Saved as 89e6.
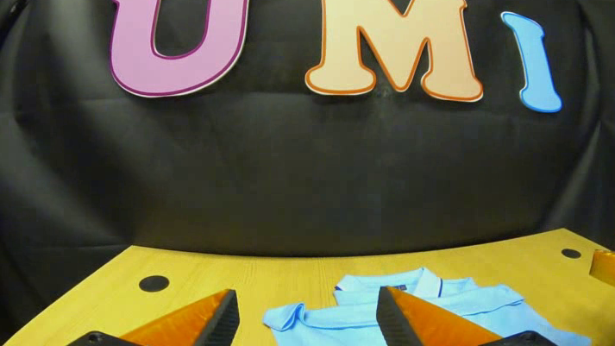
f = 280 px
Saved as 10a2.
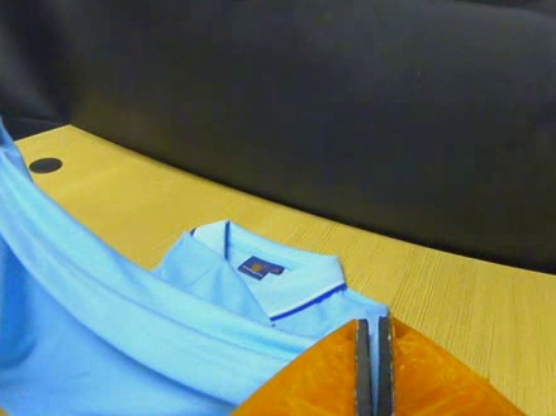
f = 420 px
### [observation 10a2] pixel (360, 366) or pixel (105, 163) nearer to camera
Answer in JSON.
{"result": "pixel (360, 366)"}

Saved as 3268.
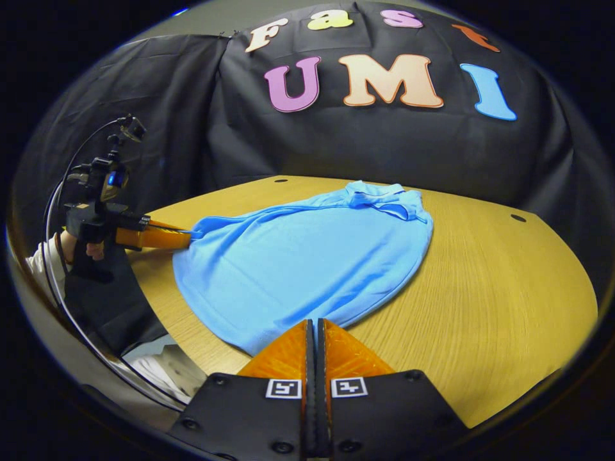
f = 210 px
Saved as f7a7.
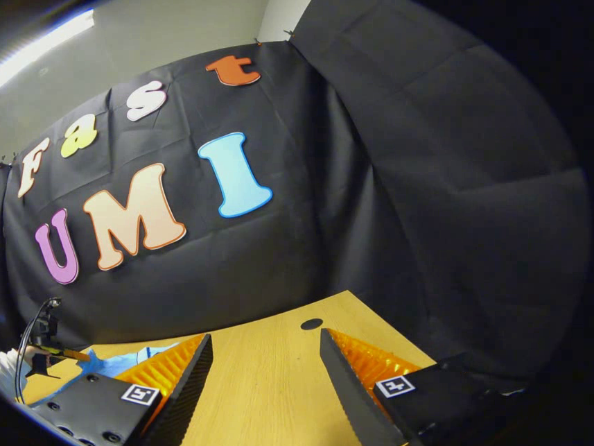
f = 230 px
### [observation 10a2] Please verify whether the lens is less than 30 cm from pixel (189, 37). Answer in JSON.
{"result": false}

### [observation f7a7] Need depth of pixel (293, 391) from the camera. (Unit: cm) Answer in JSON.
{"result_cm": 25.4}

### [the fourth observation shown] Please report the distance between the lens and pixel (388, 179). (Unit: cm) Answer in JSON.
{"result_cm": 68.3}

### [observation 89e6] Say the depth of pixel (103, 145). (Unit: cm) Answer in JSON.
{"result_cm": 41.0}

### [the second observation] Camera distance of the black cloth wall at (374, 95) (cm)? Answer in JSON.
{"result_cm": 40.7}

